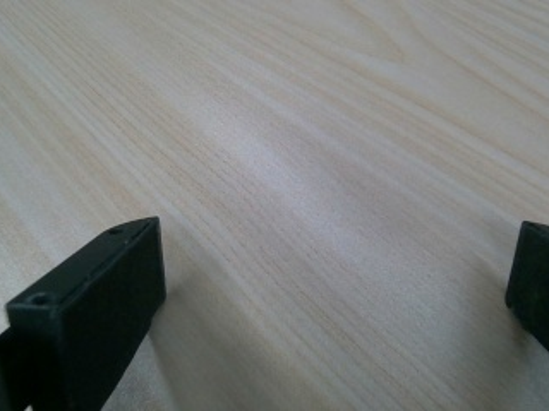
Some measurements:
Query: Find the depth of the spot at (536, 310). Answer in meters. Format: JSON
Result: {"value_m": 0.076}
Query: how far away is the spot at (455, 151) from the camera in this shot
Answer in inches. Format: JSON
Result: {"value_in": 4.6}
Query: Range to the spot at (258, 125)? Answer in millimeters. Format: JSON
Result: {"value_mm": 125}
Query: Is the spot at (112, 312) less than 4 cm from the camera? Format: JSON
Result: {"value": false}
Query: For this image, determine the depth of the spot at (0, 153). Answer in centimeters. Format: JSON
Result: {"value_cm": 12.6}
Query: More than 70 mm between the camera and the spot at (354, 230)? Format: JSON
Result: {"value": true}
